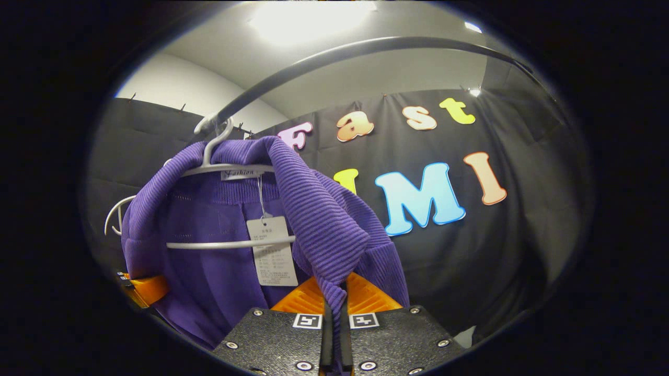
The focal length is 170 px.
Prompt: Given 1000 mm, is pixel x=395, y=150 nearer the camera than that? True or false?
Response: true

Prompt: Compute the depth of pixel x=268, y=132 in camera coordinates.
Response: about 1191 mm

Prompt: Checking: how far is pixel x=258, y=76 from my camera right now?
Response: about 1489 mm

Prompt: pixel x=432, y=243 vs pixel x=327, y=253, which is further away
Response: pixel x=432, y=243

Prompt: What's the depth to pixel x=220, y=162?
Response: about 156 mm

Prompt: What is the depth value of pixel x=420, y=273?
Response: about 519 mm

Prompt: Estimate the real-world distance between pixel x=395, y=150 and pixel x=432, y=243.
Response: about 508 mm

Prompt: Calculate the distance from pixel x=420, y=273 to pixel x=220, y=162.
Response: about 708 mm

